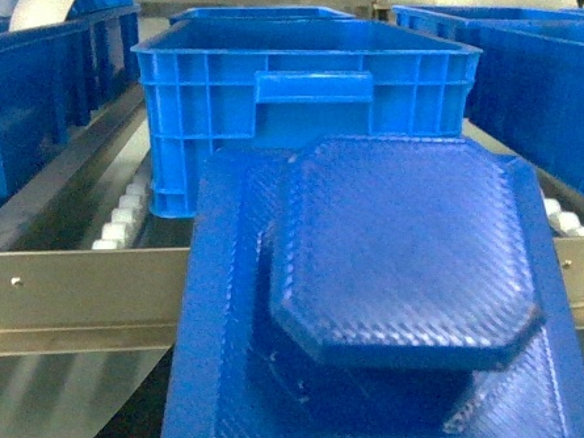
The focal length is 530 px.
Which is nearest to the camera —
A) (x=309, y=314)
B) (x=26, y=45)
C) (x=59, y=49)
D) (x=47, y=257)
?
(x=309, y=314)

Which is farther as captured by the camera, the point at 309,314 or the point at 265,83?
the point at 265,83

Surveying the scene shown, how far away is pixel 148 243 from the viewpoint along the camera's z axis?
549 millimetres

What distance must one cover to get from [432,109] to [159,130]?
9.88 inches

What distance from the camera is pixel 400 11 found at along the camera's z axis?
1148mm

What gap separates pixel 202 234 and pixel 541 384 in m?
0.05

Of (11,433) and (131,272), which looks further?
(11,433)

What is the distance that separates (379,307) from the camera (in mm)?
61

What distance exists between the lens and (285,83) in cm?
44.8

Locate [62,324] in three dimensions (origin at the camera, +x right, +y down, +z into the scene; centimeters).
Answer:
(-19.1, 8.8, 44.8)

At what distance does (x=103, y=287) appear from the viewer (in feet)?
1.43

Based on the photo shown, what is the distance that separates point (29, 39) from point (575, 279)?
606 mm

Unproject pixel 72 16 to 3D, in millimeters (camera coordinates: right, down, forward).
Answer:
(-331, -308, 799)

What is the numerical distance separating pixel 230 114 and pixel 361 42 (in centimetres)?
44.1

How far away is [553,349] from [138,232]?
0.51 metres

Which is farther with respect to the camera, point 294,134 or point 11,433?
point 11,433

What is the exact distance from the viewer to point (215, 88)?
1.508ft

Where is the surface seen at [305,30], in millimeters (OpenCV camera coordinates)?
(21, -301, 837)

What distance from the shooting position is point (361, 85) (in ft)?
1.49

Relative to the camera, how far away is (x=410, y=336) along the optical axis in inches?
2.34

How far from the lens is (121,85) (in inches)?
43.07

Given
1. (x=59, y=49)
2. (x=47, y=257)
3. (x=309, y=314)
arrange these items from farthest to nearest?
1. (x=59, y=49)
2. (x=47, y=257)
3. (x=309, y=314)

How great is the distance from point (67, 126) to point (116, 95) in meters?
0.33
